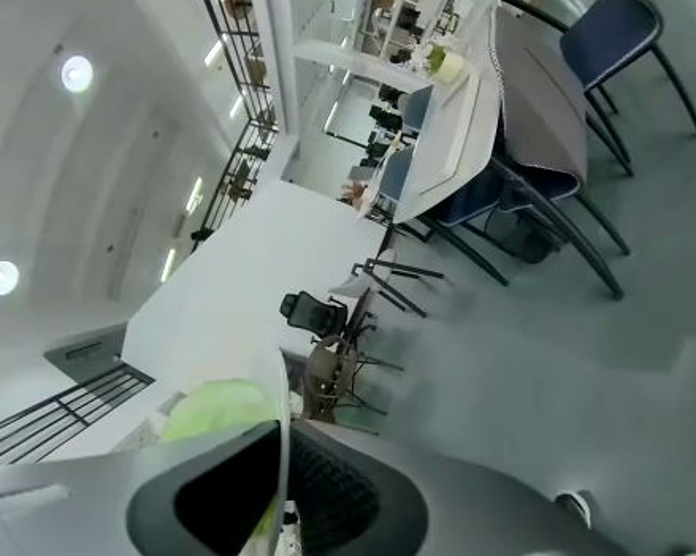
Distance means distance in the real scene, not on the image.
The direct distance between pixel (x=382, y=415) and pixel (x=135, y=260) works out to 7.19 metres.
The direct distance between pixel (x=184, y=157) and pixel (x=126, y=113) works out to 2.22 metres.
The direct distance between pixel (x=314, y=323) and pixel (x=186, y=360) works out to 2.38 metres.
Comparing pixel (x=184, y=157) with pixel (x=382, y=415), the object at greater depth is pixel (x=184, y=157).
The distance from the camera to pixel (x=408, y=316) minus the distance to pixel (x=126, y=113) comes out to -0.96 metres.
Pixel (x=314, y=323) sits 3.35 metres from the camera.
